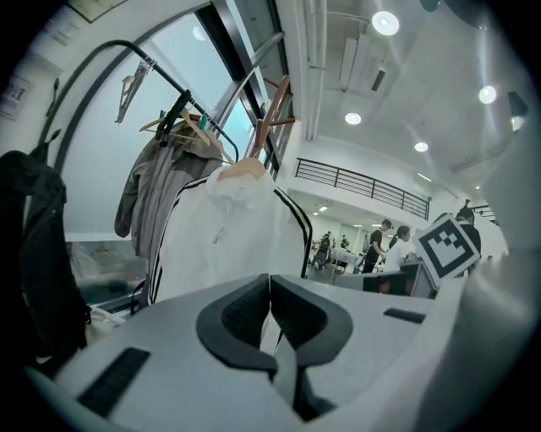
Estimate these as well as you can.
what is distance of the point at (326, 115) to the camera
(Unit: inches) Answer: 139.2 in
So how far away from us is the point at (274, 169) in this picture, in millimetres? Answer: 3553 mm
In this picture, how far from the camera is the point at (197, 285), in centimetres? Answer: 30.7 cm
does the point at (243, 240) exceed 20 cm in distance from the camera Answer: yes
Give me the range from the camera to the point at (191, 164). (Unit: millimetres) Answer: 524 mm
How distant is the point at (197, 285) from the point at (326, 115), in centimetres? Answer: 532.7 cm
